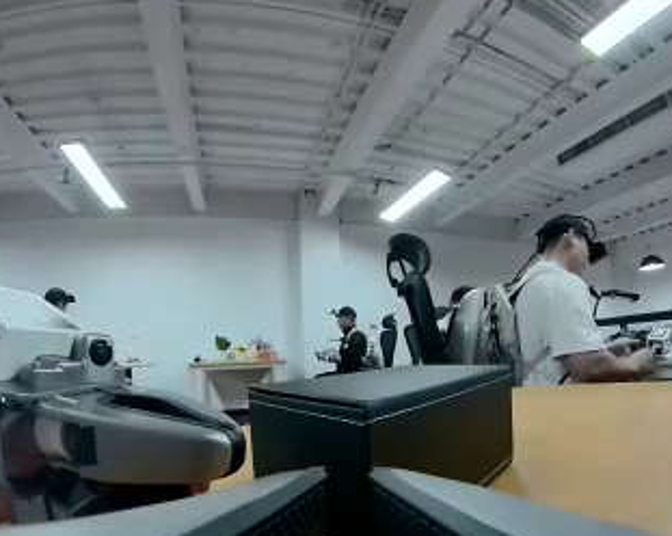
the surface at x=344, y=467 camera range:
17.1 centimeters
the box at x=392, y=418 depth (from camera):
17.7 centimeters
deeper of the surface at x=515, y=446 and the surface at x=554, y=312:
the surface at x=554, y=312
